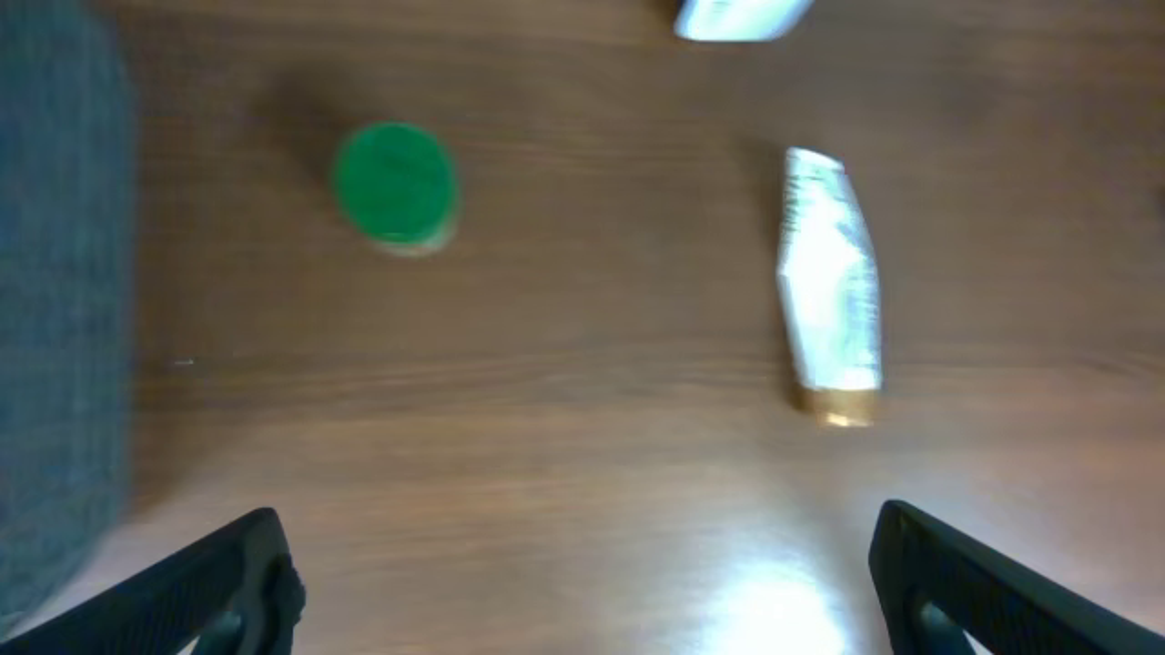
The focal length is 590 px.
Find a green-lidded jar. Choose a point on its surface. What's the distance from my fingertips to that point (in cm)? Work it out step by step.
Where the fingertips would meet: pixel (578, 537), depth ~ 9.5 cm
Green-lidded jar: pixel (394, 181), depth ~ 33.6 cm
Forward = object depth - fingertip depth = 33.6 - 9.5 = 24.1 cm
Right of the fingertips ~ -10.7 cm
Down from the fingertips ~ -11.8 cm
Total distance = sqrt(forward**2 + right**2 + down**2) = sqrt(24.1**2 + (-10.7)**2 + (-11.8)**2) = 28.9 cm
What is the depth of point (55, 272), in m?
0.292
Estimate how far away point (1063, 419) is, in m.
0.525
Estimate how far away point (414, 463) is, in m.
0.412
